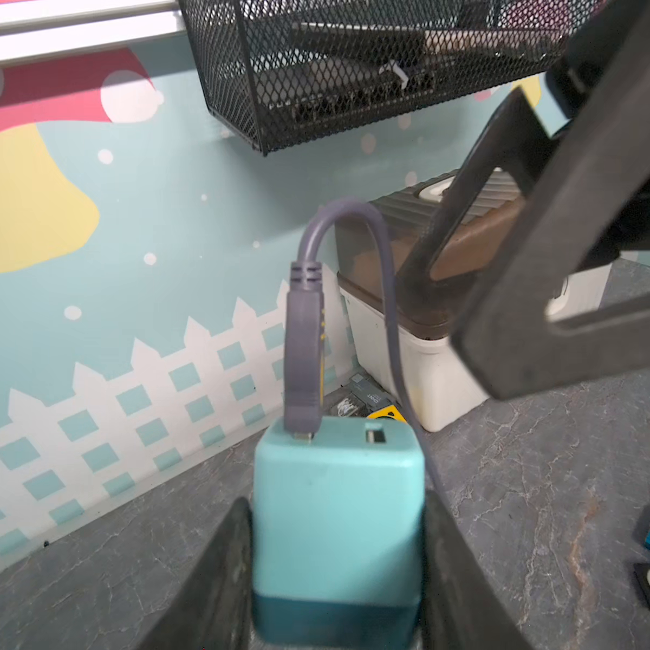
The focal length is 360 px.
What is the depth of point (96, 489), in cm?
44.5
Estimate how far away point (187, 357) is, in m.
0.44
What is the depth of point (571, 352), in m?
0.06
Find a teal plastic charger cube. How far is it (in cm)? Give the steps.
Location: (339, 486)
Opposite edges: (253, 530), (421, 534)
Span in pixels = √((421 − 253)² + (534 − 530)²) = 168 px
Real span ≈ 3.8 cm
Distance = focal length × real span ÷ span in pixels = 360 × 3.8 ÷ 168 = 8.1 cm
